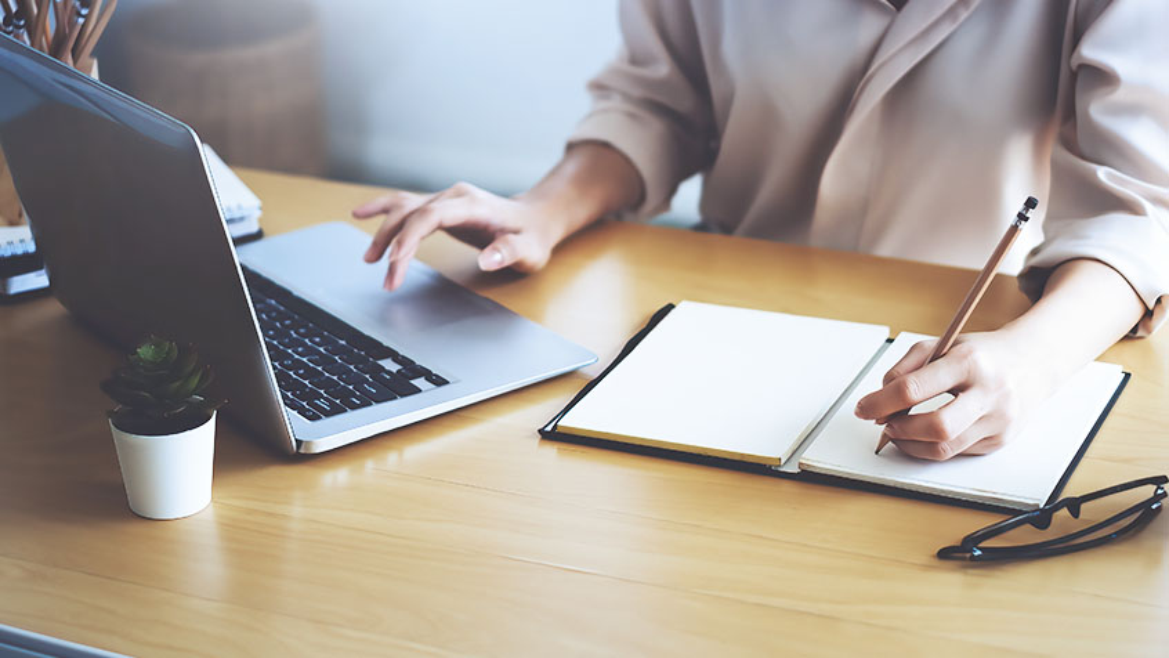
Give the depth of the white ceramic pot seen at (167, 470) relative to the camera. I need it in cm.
95.4
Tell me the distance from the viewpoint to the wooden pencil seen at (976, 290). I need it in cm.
100.0
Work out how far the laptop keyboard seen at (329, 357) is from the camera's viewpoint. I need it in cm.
111.1
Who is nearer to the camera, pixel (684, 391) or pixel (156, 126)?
pixel (156, 126)
